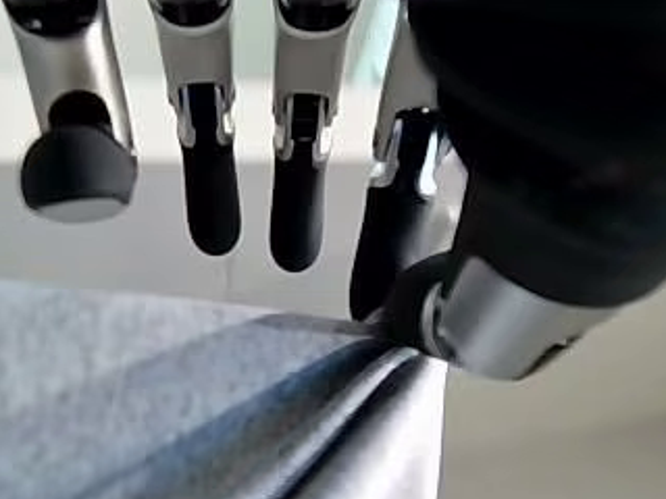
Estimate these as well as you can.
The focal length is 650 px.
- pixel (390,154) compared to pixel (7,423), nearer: pixel (7,423)
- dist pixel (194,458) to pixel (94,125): 66 mm
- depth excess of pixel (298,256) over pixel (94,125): 49 mm
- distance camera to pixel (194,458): 90 mm
